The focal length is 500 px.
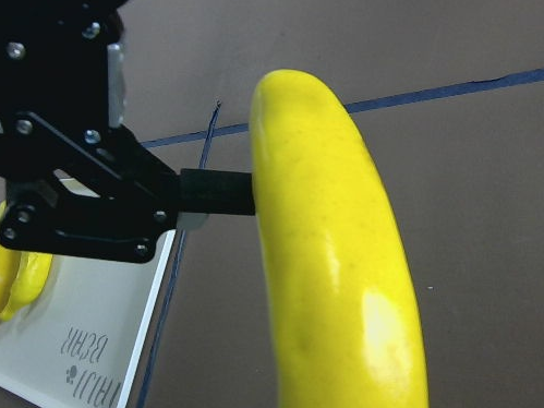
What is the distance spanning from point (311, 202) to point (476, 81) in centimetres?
29.6

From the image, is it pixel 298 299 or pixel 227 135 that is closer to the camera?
pixel 298 299

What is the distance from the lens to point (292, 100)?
0.160 m

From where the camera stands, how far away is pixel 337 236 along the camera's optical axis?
0.414 feet

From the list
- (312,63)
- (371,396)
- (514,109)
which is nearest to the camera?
(371,396)

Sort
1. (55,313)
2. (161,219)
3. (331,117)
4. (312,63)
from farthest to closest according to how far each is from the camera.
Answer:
(55,313)
(312,63)
(161,219)
(331,117)

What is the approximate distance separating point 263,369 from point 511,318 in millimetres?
194

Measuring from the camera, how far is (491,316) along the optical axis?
31.3 cm

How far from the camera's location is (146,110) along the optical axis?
660 millimetres

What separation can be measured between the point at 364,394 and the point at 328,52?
0.421 m

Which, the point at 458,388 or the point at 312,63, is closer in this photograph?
the point at 458,388

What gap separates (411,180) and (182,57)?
15.41 inches

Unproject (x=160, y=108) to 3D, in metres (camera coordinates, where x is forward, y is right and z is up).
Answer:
(0.642, -0.141, 0.121)

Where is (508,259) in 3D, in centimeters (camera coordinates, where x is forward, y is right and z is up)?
(31.8, 15.1, -3.5)

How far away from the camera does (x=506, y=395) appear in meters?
0.294

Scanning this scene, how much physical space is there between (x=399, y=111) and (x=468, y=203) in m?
0.103

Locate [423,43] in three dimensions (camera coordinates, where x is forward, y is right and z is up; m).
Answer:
(0.417, 0.129, 0.136)

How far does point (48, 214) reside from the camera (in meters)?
0.196

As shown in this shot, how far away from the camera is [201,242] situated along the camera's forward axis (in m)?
0.505

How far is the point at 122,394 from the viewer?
0.490m

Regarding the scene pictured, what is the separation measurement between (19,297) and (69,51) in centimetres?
57.2

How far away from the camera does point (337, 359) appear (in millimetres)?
115

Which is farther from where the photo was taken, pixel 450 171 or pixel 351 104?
pixel 351 104
